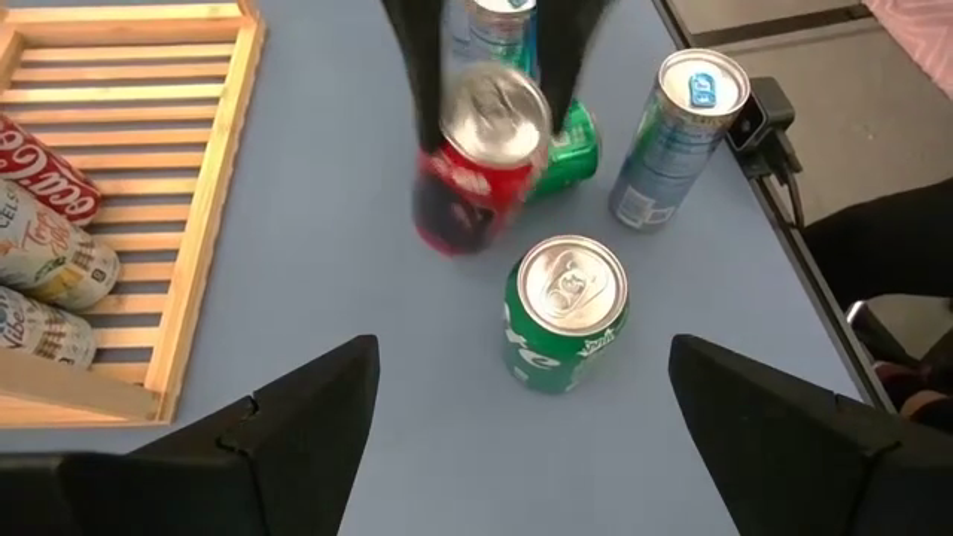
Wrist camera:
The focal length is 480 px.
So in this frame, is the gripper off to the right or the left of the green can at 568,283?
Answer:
left
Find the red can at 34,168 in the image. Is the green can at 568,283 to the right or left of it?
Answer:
right
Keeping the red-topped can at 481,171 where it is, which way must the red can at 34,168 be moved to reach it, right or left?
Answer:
right
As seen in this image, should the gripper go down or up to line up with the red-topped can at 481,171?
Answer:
up
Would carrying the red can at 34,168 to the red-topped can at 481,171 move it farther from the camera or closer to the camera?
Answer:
closer
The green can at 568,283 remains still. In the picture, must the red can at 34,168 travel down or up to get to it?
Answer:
down
